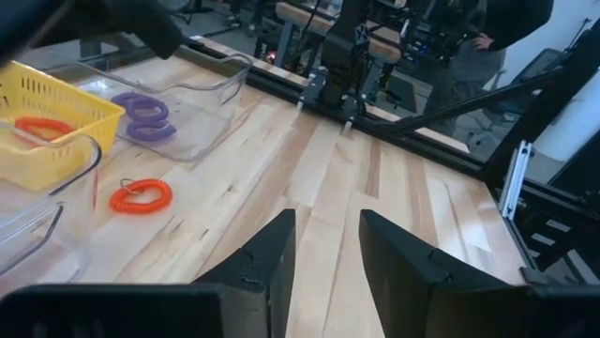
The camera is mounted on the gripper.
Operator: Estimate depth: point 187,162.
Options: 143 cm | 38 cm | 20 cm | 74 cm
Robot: 38 cm
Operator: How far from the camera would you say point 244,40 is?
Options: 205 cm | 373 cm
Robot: 373 cm
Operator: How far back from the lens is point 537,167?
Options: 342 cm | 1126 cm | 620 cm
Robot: 342 cm
